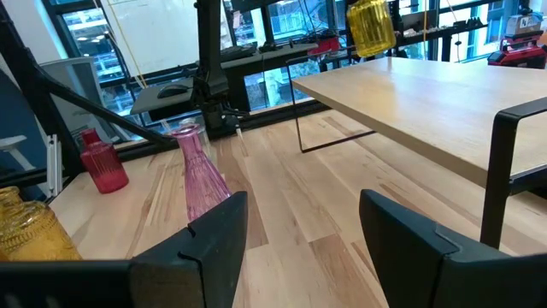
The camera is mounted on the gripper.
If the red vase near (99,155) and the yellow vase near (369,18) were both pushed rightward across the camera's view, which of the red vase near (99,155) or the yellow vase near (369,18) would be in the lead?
The yellow vase.
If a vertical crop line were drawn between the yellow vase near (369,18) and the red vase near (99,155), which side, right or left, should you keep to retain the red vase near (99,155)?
Left.
